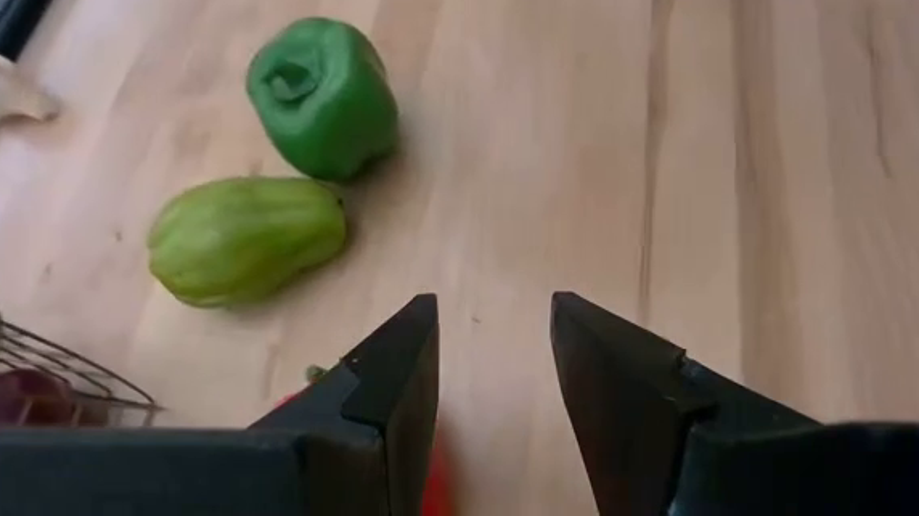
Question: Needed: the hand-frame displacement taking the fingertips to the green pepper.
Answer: 7.0cm to the left, 3.0cm up, 16.5cm forward

